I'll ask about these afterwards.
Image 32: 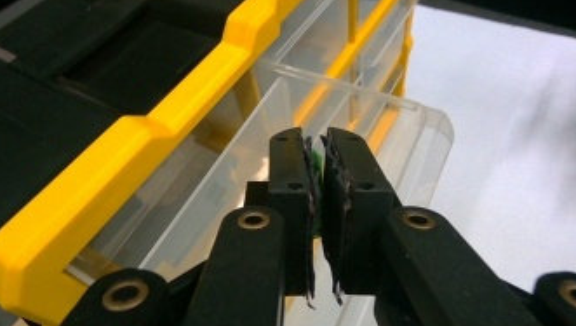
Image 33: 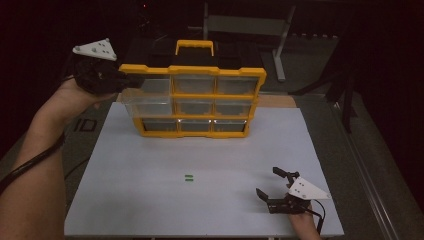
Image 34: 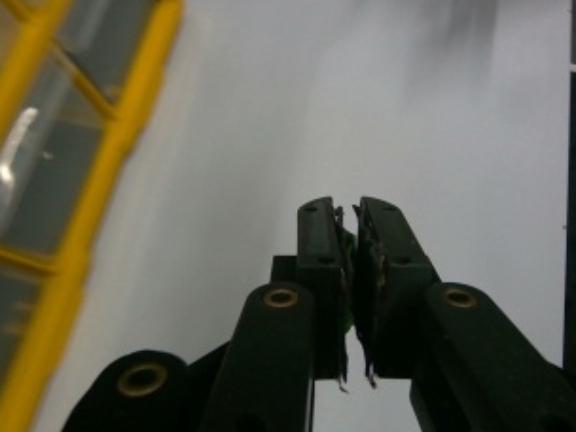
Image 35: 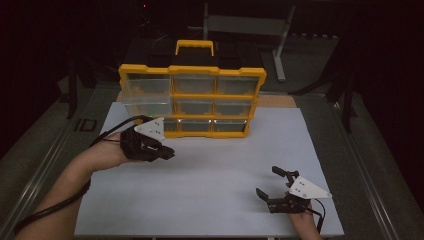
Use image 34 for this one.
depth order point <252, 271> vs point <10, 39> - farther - point <252, 271>
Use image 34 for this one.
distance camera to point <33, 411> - 267 millimetres
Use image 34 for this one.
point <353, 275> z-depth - 92 millimetres
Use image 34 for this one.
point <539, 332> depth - 263 millimetres
